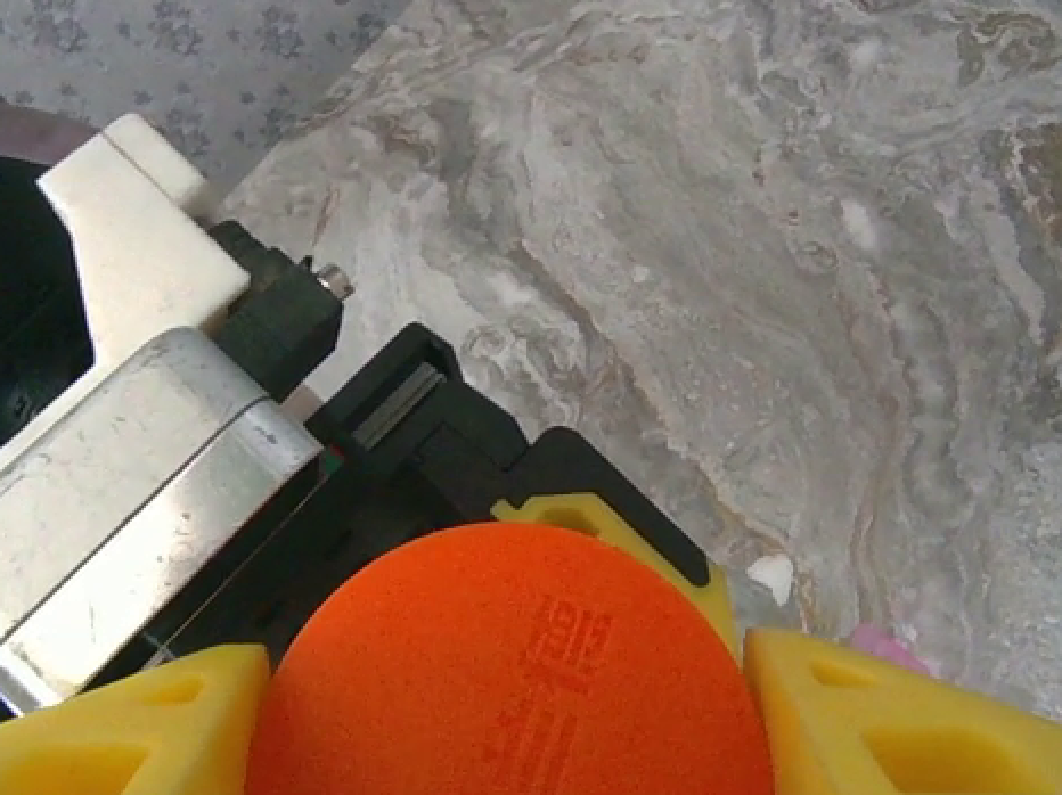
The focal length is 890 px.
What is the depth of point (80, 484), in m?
0.09
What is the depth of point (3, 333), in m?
0.17
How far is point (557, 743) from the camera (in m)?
0.08
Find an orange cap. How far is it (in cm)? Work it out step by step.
Location: (507, 711)
Edges: (263, 708), (753, 708)
Apparent size = 753 - 263 = 490 px
Actual size ~ 4.5 cm
Distance = focal length * actual size / apparent size = 890 * 4.5 / 490 = 8.2 cm
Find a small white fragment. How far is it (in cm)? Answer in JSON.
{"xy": [771, 572], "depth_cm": 38.5}
